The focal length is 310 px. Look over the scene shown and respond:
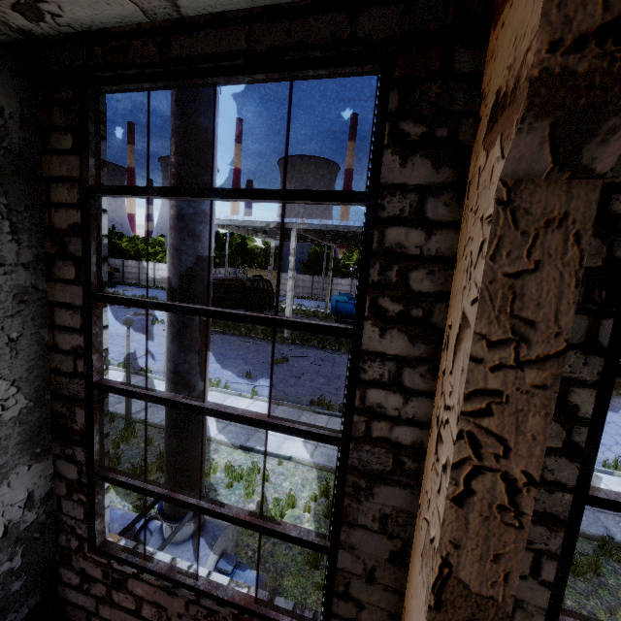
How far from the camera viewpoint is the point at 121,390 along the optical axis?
3266 millimetres

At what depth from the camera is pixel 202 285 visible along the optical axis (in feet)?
13.6

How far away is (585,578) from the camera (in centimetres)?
582

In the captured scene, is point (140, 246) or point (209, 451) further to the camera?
point (140, 246)

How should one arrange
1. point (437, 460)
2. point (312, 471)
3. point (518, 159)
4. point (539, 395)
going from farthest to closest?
point (312, 471)
point (437, 460)
point (539, 395)
point (518, 159)

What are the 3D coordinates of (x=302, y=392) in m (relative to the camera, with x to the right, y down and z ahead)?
(-0.35, 3.48, 13.16)

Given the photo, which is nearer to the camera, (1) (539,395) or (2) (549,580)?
(1) (539,395)

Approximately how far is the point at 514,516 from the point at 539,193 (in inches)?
62.4

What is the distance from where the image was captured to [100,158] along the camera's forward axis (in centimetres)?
314

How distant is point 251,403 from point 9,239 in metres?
9.78

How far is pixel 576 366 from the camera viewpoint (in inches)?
83.4

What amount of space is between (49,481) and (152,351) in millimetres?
14274

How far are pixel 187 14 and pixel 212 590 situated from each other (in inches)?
200

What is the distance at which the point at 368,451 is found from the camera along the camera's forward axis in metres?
2.59

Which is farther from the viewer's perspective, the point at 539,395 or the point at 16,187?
the point at 16,187

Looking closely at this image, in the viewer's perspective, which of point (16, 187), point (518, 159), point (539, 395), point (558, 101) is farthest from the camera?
point (16, 187)

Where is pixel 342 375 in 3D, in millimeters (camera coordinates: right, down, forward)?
(1597, 3268, 15727)

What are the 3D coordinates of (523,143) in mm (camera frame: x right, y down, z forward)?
(884, -694, 1288)

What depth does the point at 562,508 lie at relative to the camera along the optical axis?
2246 millimetres

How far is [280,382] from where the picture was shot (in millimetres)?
14023

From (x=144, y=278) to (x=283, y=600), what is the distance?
50.3 meters

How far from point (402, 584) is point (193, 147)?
16.4ft

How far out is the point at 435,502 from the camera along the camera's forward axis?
1921 mm
